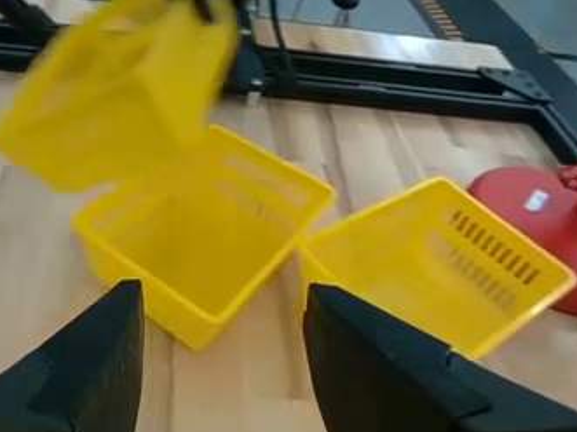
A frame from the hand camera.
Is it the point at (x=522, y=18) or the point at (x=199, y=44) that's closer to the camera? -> The point at (x=199, y=44)
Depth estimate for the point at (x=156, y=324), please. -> About 356 millimetres
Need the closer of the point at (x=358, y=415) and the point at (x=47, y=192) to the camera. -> The point at (x=358, y=415)
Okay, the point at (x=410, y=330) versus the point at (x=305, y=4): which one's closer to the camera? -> The point at (x=410, y=330)
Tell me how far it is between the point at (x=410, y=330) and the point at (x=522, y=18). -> About 3646 millimetres
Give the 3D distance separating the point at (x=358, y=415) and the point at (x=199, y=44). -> About 256 millimetres
